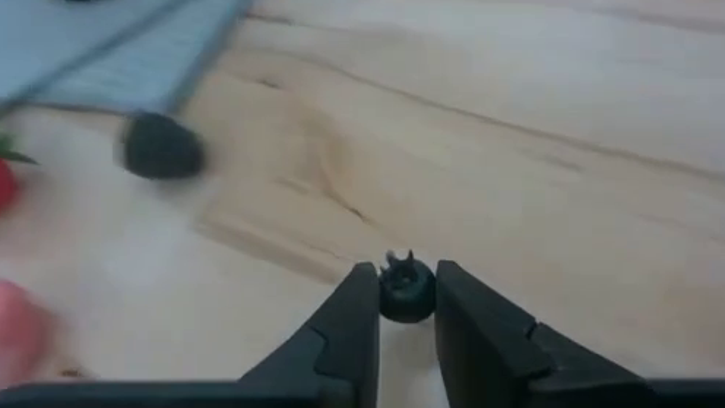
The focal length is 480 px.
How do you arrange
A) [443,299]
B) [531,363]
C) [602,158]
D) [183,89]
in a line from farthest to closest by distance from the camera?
1. [183,89]
2. [602,158]
3. [443,299]
4. [531,363]

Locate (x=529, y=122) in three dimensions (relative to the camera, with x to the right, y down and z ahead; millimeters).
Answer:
(53, -26, 151)

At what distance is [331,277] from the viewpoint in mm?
136

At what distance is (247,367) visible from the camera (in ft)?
0.414

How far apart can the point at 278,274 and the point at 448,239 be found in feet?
0.164

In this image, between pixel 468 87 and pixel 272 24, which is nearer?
pixel 468 87

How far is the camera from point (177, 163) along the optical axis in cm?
15.8

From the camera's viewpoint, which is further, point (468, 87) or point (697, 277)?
point (468, 87)

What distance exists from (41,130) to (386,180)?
0.501ft

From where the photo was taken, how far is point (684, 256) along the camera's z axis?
4.69 inches

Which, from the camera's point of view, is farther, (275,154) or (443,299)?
(275,154)

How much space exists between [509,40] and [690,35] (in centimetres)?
5.8

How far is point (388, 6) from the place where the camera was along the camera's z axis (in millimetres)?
196

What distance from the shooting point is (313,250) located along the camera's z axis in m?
0.141

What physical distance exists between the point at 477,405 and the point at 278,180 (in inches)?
4.06

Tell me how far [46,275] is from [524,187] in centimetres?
15.6

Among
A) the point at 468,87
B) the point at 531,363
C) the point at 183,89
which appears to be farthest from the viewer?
the point at 183,89

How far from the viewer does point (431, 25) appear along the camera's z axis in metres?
0.184

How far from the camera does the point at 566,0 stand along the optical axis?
17.7 cm

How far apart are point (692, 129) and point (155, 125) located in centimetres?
16.5

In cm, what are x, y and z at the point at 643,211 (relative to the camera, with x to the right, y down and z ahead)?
(7.6, 0.2, 12.8)

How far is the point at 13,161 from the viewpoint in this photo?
190 millimetres

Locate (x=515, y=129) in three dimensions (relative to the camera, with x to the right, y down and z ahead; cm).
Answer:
(4.8, -2.4, 15.0)
